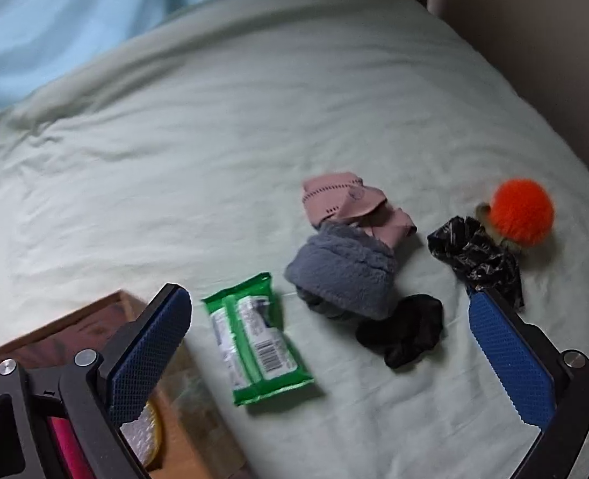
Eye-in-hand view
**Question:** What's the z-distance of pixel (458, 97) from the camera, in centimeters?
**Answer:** 39.4 centimeters.

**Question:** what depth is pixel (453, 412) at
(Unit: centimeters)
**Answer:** Its depth is about 24.2 centimeters.

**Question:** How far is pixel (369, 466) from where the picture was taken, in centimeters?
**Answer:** Approximately 23.2 centimeters.

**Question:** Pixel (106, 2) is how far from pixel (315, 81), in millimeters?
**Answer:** They're about 627 millimeters apart.

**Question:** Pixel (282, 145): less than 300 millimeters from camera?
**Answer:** Nope.

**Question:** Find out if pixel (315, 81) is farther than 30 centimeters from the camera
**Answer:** Yep.

